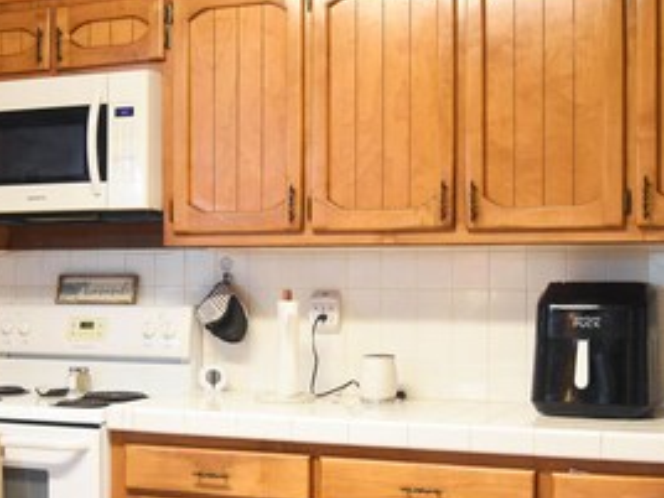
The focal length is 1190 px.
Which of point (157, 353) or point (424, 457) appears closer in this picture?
point (424, 457)

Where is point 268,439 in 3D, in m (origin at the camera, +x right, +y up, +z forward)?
(-0.17, -0.50, 3.11)

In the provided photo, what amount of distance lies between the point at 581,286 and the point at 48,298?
1.78 meters

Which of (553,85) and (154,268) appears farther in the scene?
(154,268)

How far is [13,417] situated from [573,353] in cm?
154

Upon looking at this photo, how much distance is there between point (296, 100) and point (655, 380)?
1.25 metres

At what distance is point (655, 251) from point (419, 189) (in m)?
0.68

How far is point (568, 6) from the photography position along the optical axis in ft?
10.4

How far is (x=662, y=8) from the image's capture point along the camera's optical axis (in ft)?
10.2

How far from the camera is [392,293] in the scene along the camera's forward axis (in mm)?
3620

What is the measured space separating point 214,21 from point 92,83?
40 cm

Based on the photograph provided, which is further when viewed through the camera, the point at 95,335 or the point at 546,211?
the point at 95,335

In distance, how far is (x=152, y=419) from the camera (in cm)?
321

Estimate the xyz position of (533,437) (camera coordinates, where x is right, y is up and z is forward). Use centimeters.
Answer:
(48, -45, 289)

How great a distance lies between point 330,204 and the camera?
3.35 metres

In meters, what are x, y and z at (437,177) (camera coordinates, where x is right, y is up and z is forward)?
(0.28, 0.19, 3.26)

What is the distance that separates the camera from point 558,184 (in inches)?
125

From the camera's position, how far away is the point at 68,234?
3.94m

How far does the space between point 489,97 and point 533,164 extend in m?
0.21

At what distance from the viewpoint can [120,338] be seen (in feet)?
12.2

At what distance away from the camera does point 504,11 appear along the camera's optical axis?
3218mm
